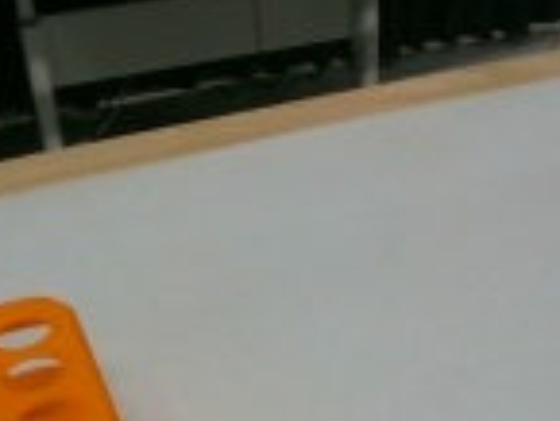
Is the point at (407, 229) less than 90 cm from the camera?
Yep
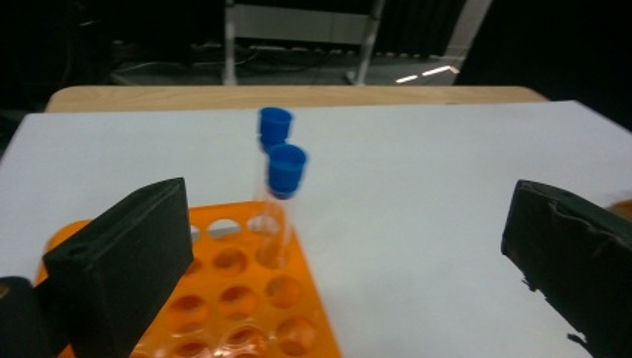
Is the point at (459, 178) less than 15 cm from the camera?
Nope
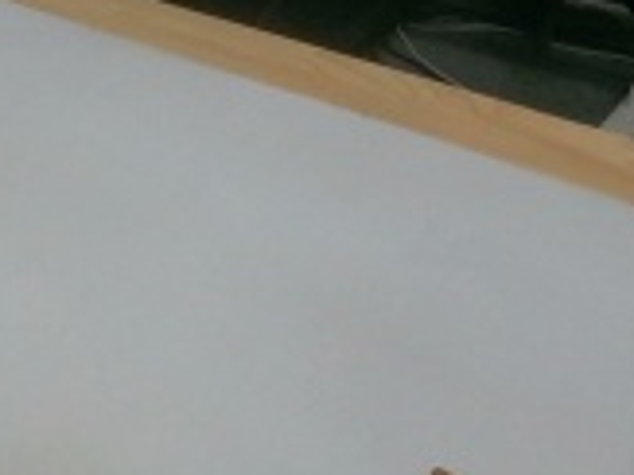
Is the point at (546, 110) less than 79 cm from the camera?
Nope
